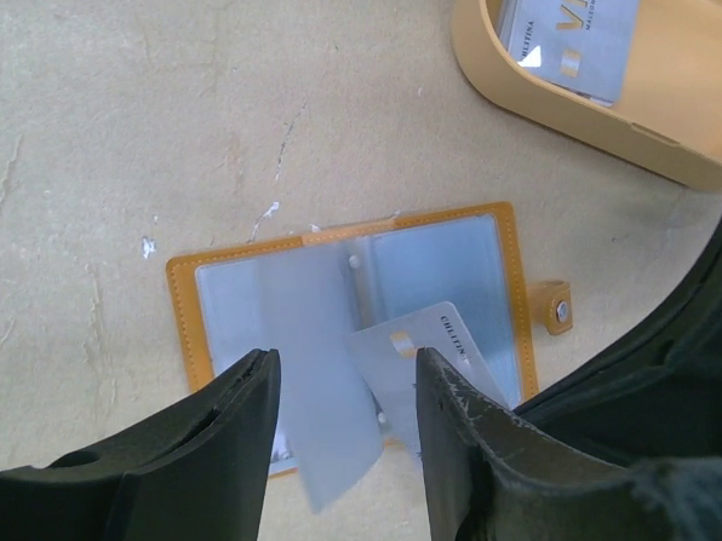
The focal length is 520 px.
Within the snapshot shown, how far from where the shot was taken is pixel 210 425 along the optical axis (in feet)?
0.289

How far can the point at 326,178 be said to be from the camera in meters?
0.233

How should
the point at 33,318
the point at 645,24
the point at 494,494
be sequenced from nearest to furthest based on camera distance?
the point at 494,494 < the point at 33,318 < the point at 645,24

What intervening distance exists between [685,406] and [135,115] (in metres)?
0.221

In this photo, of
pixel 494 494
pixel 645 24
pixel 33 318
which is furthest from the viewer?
pixel 645 24

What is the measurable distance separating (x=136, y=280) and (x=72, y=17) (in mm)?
109

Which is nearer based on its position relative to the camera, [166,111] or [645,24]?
[166,111]

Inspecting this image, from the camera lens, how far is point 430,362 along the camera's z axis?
0.421 ft

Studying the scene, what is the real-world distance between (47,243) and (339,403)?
0.140 meters

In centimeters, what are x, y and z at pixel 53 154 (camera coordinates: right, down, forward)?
(-12.4, -4.7, 21.2)

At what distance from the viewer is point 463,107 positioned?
24.4 centimetres

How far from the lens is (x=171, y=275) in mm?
223

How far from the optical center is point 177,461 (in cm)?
7.0

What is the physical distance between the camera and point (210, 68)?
22.2 centimetres

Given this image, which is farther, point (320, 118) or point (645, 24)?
point (645, 24)

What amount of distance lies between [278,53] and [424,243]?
0.106m

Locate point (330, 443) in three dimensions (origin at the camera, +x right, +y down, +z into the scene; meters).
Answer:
(-0.014, 0.080, 0.239)

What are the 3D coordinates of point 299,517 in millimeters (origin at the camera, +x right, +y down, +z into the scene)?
(-28, 114, 239)

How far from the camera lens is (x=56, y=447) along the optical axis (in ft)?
0.712

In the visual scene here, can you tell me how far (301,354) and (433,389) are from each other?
0.424 feet

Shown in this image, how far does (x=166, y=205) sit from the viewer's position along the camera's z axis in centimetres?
22.1

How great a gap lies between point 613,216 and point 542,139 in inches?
2.17

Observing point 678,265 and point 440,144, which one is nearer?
point 440,144
